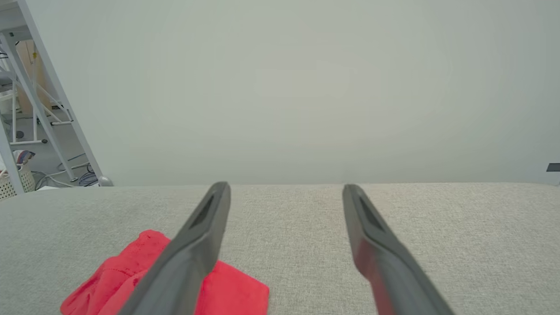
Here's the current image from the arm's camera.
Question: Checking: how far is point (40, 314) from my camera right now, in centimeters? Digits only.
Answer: 28.0

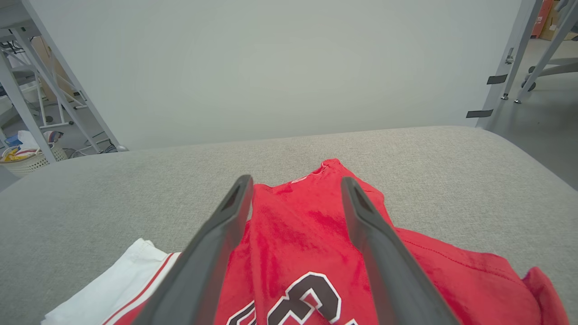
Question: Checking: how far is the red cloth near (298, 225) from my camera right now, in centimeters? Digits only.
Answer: 24.6

